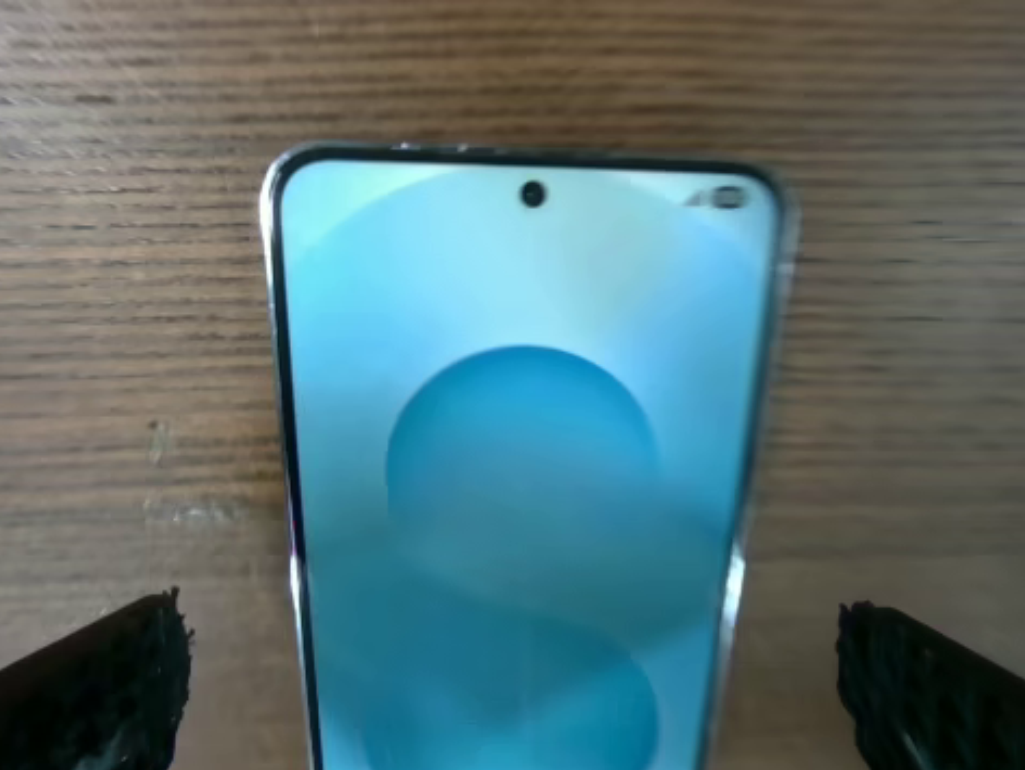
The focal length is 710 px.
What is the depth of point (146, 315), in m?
0.103
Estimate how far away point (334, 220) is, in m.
0.094
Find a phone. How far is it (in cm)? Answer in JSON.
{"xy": [529, 293], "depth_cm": 9.8}
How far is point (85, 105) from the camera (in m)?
0.094
